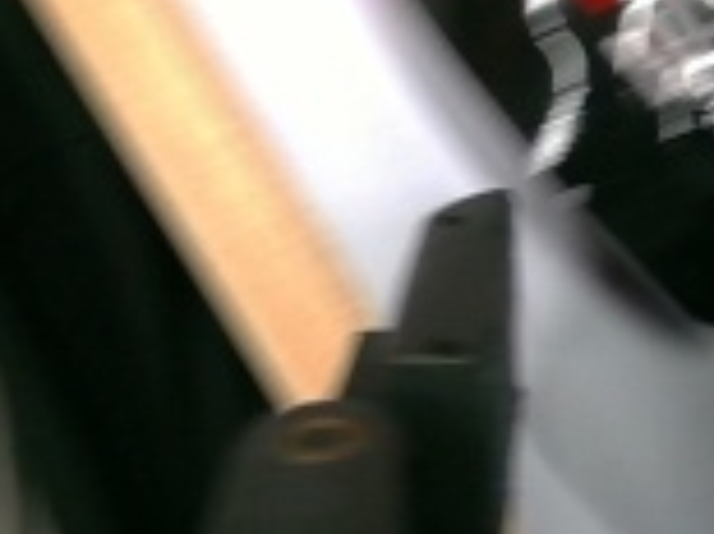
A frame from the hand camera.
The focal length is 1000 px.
Looking at this photo, what's the depth of the point at 578,398? Roughly is fine. Reply in plain English. In camera coordinates, the point at 578,398 has a depth of 0.12 meters.
depth of the point at 684,352
Roughly is fine. Reply in plain English. From the lens, the point at 684,352 is about 0.12 meters away.
Of the point at 310,283 and the point at 361,430, which has the smaller depth? Reply in plain English. Comparing the point at 310,283 and the point at 361,430, the smaller distance from the camera belongs to the point at 361,430.
Depth of the point at 260,517 from the viewer? Roughly is fine. Reply in plain English. In this image, the depth of the point at 260,517 is roughly 0.06 meters.
depth of the point at 426,435
Roughly is fine. Reply in plain English. The point at 426,435 sits 0.07 meters from the camera.
